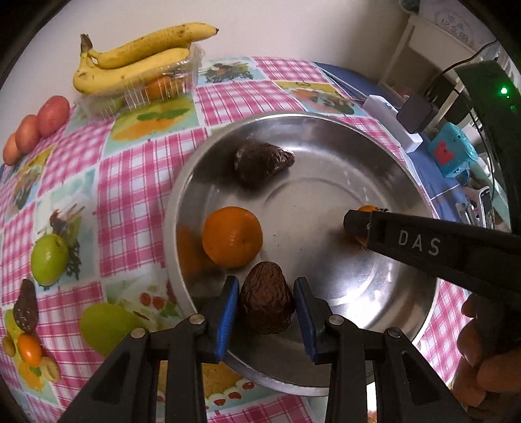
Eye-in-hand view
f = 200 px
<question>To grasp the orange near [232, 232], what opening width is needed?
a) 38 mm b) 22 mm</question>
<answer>a) 38 mm</answer>
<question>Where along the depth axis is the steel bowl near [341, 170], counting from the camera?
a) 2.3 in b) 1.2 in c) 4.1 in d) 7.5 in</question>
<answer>d) 7.5 in</answer>
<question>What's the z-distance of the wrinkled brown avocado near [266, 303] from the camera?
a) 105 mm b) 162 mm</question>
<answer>a) 105 mm</answer>
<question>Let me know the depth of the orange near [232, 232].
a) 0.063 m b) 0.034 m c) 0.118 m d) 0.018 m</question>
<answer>c) 0.118 m</answer>
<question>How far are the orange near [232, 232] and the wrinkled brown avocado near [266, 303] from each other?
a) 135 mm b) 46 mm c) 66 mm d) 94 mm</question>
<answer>b) 46 mm</answer>
